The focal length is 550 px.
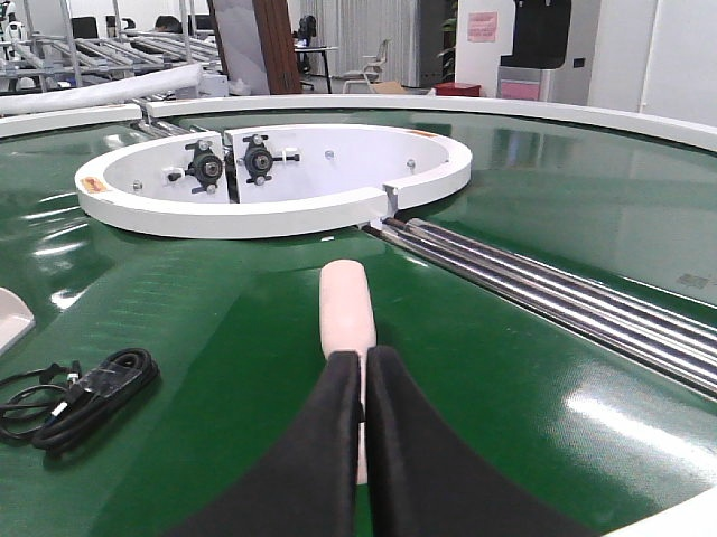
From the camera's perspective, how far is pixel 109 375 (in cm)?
39.2

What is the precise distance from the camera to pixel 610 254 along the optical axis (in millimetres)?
636

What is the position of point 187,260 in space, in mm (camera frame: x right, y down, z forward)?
(-196, 12, 628)

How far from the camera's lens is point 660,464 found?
33.4 cm

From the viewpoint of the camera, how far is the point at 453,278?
58.1 cm

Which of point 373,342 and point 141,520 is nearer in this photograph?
point 141,520

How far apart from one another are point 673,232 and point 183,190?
2.735 feet

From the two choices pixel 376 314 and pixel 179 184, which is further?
pixel 179 184

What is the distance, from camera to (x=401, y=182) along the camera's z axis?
2.516 feet

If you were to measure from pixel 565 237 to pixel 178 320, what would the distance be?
18.12 inches

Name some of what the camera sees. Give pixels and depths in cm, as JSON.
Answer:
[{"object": "broom", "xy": [344, 308], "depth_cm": 40.2}]

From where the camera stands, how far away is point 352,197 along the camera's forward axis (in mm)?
715

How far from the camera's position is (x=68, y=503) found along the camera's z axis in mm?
317

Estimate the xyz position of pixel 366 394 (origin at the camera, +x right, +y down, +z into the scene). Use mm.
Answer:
(1, 27, 104)

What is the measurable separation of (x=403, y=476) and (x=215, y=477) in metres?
0.30

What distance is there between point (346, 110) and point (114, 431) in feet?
4.84

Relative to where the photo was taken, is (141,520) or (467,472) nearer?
(467,472)

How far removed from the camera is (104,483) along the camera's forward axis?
0.33 meters
